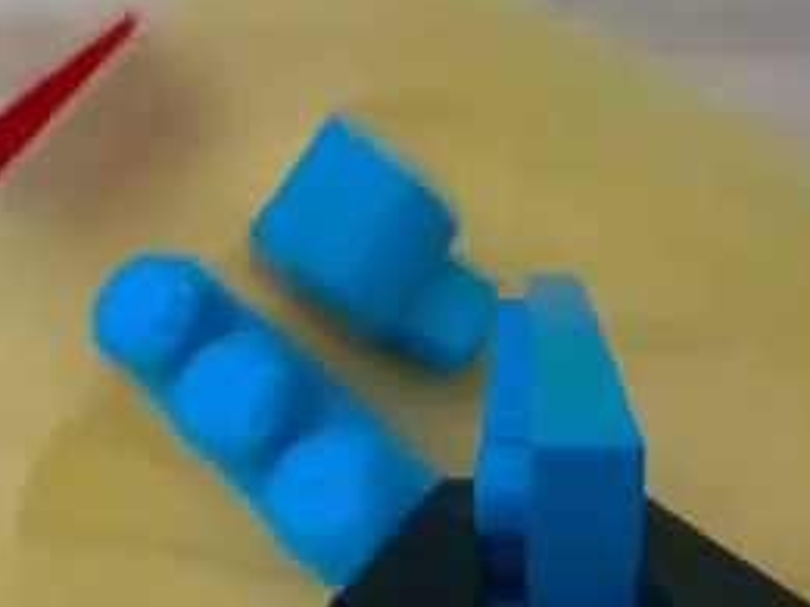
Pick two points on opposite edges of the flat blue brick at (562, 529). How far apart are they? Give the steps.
Physical size ≈ 1.5 cm
Opposite edges: (478, 529), (643, 529)
Size in the image = 643 - 478 = 165 px
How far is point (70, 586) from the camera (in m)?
0.27
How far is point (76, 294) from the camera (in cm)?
30.2
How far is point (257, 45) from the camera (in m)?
0.32
